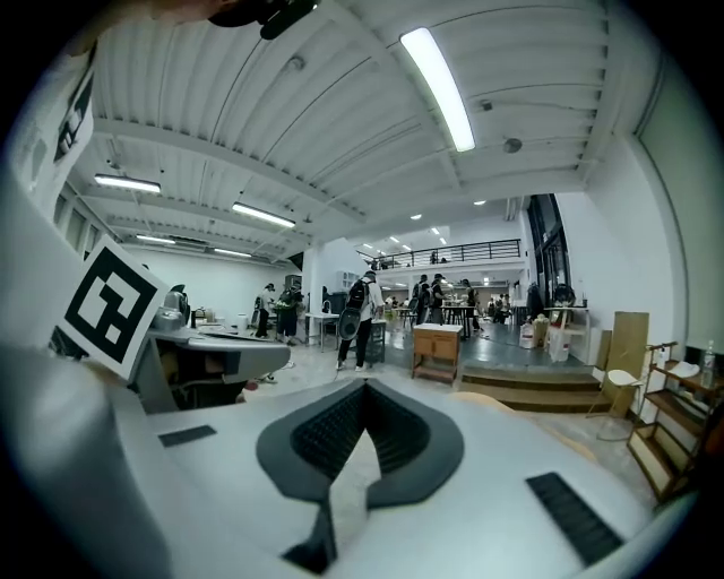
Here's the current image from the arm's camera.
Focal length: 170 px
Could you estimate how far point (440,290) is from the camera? roughly 363.3 cm
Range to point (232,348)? roughly 10.2 cm
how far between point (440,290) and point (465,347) roughly 136.9 cm
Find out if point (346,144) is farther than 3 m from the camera no
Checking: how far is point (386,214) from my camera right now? roughly 292.5 cm
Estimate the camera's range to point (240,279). roughly 450.2 cm
